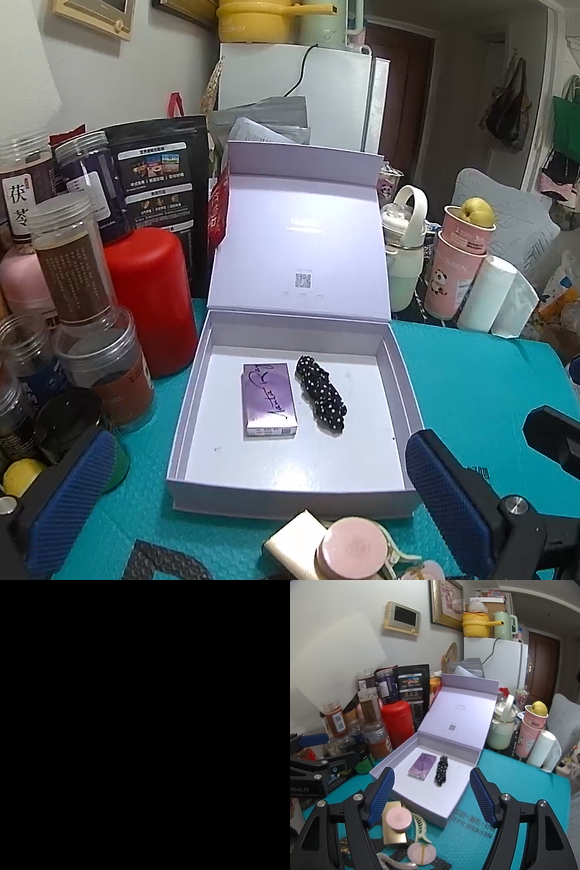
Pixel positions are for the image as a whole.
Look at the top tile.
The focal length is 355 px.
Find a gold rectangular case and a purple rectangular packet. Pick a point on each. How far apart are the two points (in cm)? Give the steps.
Gold rectangular case: pixel (326, 569), depth ≈ 20.2 cm
Purple rectangular packet: pixel (269, 400), depth ≈ 36.5 cm
Difference in the image plane ≈ 9.9 cm
Depth difference = 36.5 − 20.2 = 16.3 cm
Distance = √(difference in the image plane² + depth difference²) = √(9.9² + 16.3²) = 19.1 cm
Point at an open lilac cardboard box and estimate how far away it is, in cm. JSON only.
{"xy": [288, 500], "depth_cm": 25.5}
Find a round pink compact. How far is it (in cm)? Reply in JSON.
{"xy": [350, 549], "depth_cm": 20.6}
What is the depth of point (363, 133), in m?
0.936
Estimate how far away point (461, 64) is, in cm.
203.2
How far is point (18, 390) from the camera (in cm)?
25.6
